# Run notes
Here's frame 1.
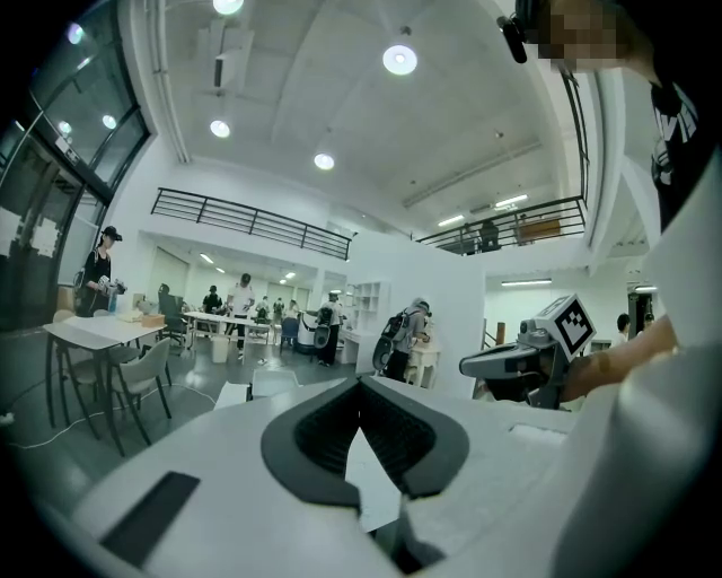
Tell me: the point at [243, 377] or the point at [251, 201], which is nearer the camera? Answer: point at [243, 377]
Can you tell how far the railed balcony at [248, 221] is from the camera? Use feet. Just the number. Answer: 13.9
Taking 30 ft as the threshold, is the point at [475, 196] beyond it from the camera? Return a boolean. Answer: false
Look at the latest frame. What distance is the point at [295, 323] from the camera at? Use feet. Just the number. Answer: 13.6
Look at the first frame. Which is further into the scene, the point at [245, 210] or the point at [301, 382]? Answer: point at [245, 210]
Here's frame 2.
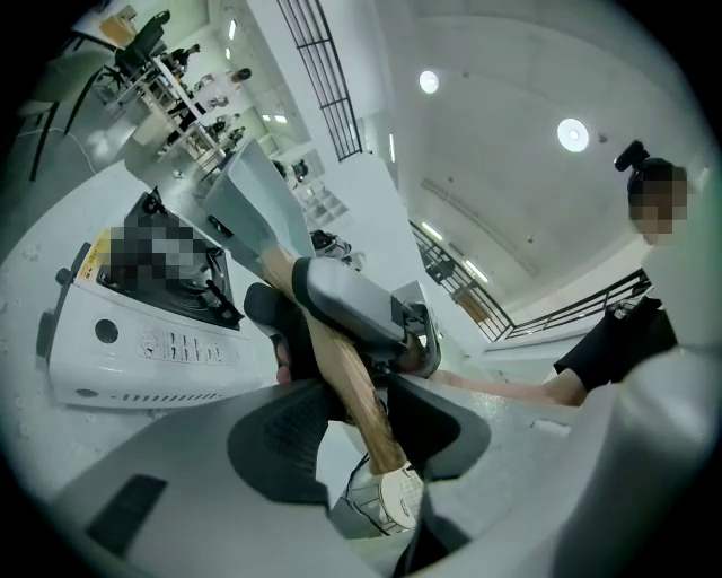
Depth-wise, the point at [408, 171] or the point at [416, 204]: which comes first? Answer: point at [408, 171]
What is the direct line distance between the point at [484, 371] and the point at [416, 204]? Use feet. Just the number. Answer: 23.5
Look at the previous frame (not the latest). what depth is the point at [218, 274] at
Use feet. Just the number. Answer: 22.1
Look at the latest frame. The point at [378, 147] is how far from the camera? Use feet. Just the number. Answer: 18.3
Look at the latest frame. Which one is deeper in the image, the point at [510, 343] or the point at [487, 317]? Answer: point at [487, 317]
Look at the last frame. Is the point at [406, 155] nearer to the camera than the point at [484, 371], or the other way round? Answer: point at [484, 371]
